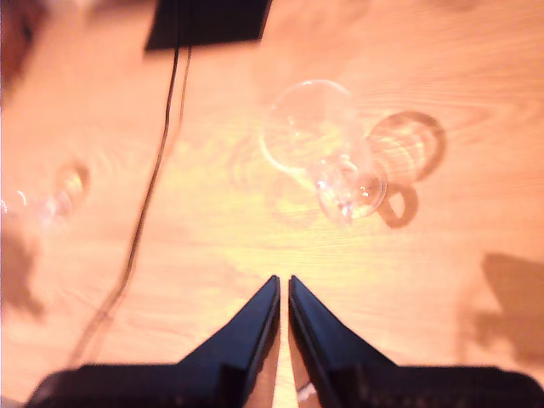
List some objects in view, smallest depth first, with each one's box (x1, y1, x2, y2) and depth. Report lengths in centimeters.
clear wine glass: [260, 80, 387, 224], 37.3 cm
clear wine glass: [0, 165, 88, 231], 50.8 cm
black flat object: [144, 0, 271, 53], 51.6 cm

